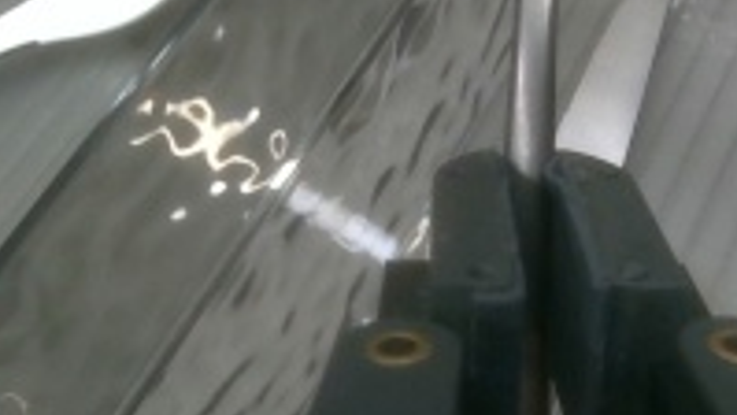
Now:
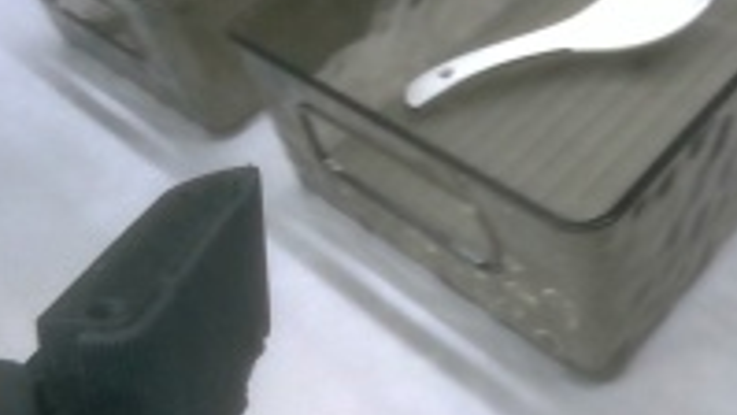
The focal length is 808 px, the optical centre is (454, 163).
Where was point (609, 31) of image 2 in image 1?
[91, 4]
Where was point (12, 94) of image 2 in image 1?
out of view
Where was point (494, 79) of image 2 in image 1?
out of view
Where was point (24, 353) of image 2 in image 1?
out of view
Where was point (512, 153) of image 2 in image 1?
out of view
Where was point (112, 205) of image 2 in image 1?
out of view
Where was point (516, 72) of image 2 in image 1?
out of view
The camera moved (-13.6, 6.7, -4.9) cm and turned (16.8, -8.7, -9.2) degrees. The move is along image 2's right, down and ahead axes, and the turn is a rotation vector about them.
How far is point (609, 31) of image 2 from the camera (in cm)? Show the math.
Match in image 1: (91, 4)
Lens distortion: small
Without the rotation = (91, 4) rotated by (-16.8, 8.7, 9.2) degrees = (245, 202)
Shift in x = 245 - 609 = -364 px
Pixels from centre = 245 - 454 = -209 px
Depth = (focal length * move right - pixels from centre * move ahead) / shift = (808 * (-13.6) - (-209) * (-4.9)) / (-364) = (-10988.8 - 1024.1) / (-364) = -12012.9 / (-364) = 33.0 cm
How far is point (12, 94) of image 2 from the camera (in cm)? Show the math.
Match in image 1: out of view, so can't triangulate
Depth ~ 39.5 cm
